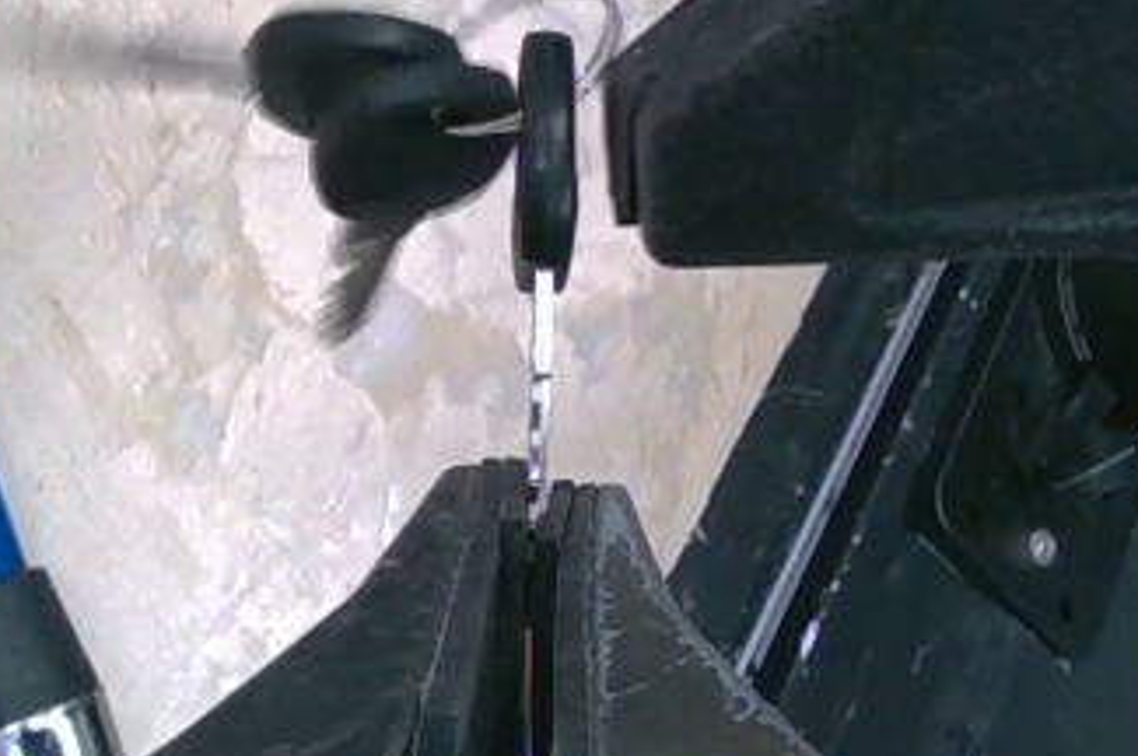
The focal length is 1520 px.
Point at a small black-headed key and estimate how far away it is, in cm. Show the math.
Pixel: (418, 127)
Endpoints: (321, 122), (425, 215)
Span in the image = √((425 - 321)² + (215 - 122)²) = 140 px
Physical span ≈ 1.4 cm
Distance from the camera = focal length · physical span / span in the image = 1520 · 1.4 / 140 = 15.2 cm
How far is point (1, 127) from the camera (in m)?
0.267
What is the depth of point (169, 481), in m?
0.271
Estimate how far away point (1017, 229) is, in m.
0.093
